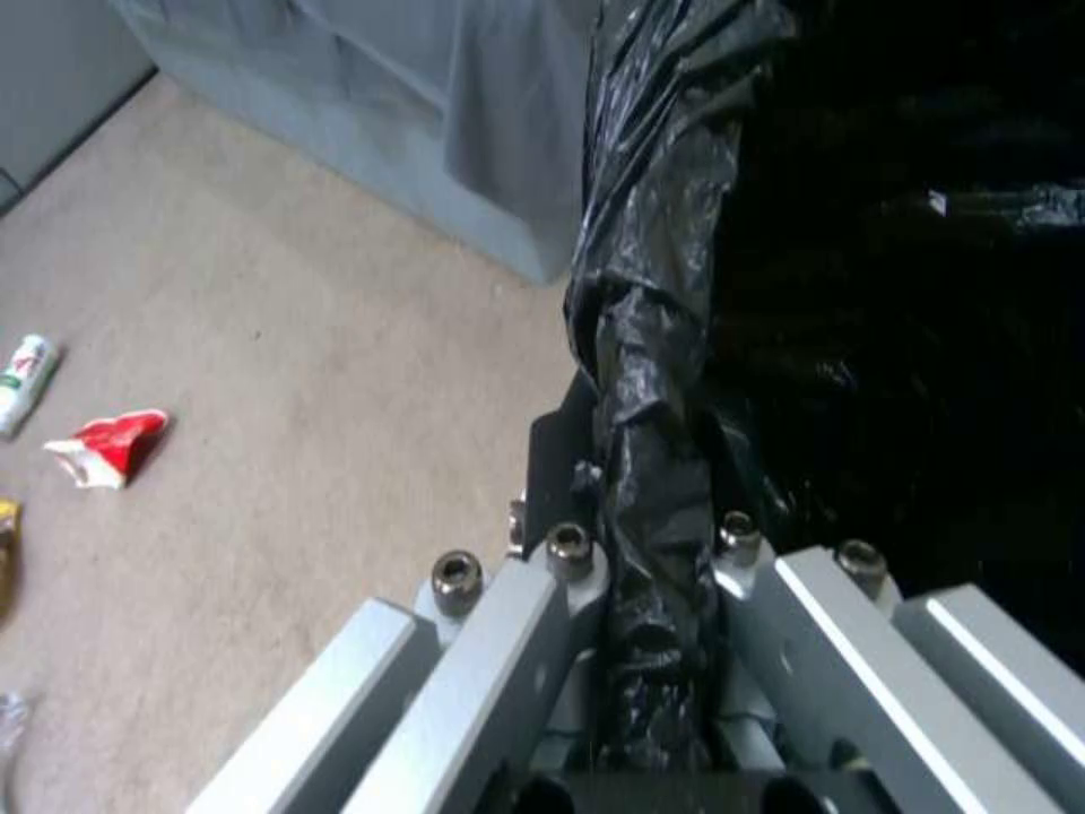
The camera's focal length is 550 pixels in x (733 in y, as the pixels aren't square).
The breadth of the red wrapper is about 90 millimetres.
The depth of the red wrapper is 715 millimetres.
